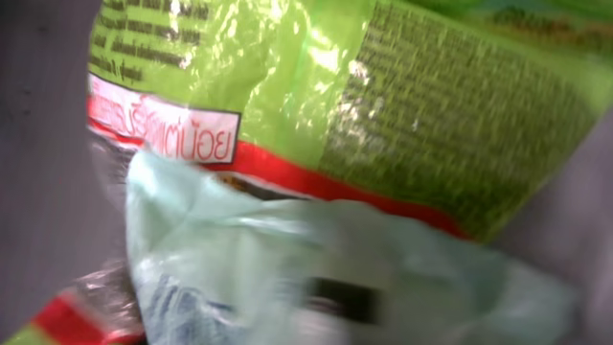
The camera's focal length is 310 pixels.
| depth reading for the surface at (242, 274) | 0.081 m |
